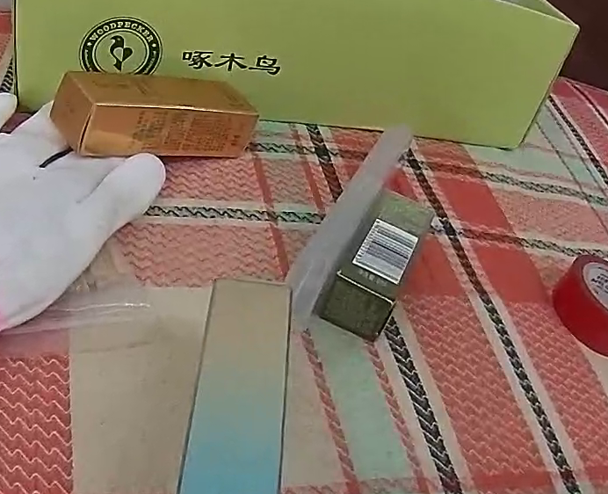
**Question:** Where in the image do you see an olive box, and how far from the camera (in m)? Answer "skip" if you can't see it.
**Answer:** (376, 269), 0.223 metres

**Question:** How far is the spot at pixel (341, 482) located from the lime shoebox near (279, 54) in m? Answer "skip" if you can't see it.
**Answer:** 0.197 metres

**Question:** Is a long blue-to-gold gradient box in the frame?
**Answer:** yes

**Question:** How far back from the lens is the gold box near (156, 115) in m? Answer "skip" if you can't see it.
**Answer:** 0.251 metres

